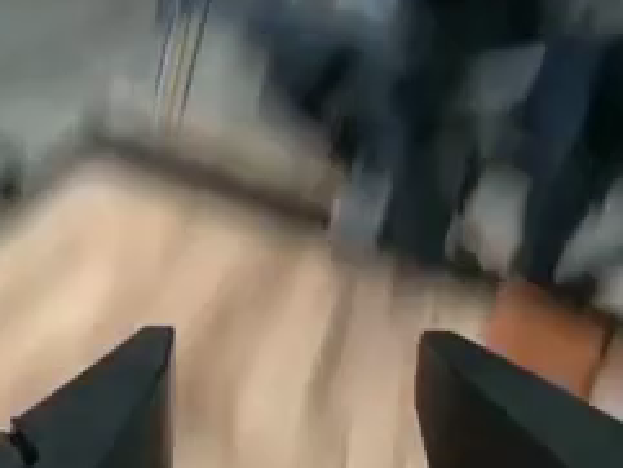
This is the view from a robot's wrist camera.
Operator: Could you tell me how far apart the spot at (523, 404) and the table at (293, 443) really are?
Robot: 57.8cm
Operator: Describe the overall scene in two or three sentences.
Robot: A heavily blurred view shows two dark gripper fingers over a pale tan surface with a dark edge. Beyond the edge are indistinct dark blue, black and grey shapes, and there is an orange-brown patch on the right.
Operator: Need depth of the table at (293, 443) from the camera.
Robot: 64.4cm
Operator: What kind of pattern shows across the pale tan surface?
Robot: Blurry darker streaks
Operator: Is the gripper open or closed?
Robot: The gripper is open.
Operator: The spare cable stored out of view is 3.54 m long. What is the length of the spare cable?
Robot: 3.54 m
